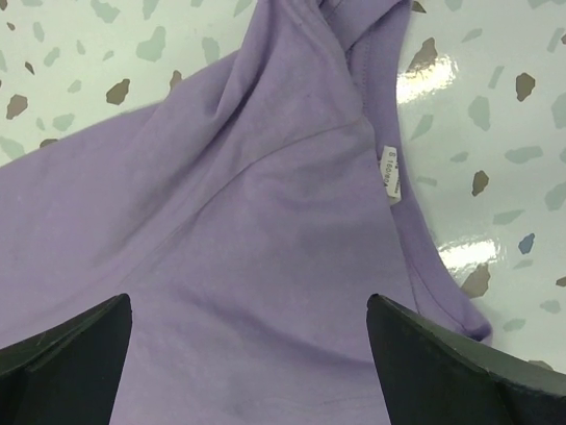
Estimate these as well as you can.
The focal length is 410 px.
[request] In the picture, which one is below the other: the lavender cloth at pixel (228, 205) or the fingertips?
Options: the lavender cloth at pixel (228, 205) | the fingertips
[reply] the fingertips
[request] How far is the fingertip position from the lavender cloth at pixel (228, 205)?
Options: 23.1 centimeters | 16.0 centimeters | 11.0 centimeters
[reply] 11.0 centimeters
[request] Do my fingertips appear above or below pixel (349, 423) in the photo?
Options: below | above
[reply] above
